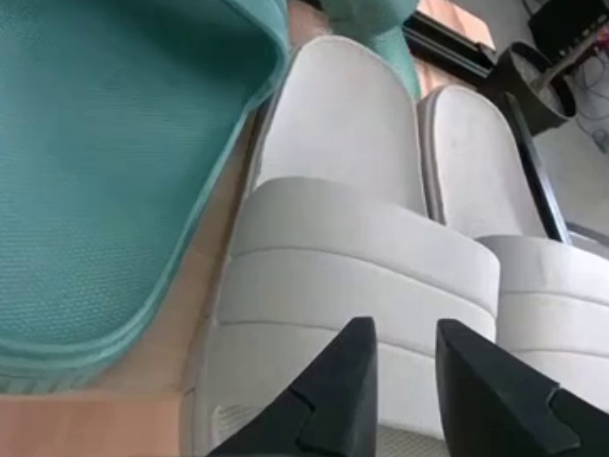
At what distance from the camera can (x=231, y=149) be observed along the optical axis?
0.226 metres

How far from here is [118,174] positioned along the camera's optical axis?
18.1 cm

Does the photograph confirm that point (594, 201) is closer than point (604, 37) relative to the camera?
Yes

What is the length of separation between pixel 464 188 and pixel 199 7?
0.160 m

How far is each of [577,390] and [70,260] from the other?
18.5 centimetres

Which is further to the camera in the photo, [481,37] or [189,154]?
[481,37]

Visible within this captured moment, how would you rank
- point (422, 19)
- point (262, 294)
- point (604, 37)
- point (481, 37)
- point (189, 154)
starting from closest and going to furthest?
point (262, 294) < point (189, 154) < point (422, 19) < point (481, 37) < point (604, 37)

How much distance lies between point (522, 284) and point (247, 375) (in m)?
0.120

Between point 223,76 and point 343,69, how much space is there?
0.075 meters

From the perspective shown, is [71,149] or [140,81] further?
[140,81]

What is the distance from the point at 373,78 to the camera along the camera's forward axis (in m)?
0.283

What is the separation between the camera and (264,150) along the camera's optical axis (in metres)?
0.220

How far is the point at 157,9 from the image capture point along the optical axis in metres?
0.208

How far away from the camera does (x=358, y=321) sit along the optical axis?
4.05 inches

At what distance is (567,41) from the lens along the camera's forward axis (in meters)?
3.528

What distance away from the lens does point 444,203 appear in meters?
0.269

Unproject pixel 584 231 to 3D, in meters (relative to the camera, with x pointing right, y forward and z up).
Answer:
(1.447, 2.700, -0.016)

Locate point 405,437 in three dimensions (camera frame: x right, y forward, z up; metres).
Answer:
(0.035, 0.187, -0.073)

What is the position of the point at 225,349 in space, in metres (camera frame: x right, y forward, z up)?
(-0.023, 0.167, -0.036)

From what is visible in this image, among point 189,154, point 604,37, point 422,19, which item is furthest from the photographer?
point 604,37

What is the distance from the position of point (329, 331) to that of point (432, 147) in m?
0.160

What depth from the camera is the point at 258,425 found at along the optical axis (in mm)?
66

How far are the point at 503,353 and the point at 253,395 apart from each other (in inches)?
3.59
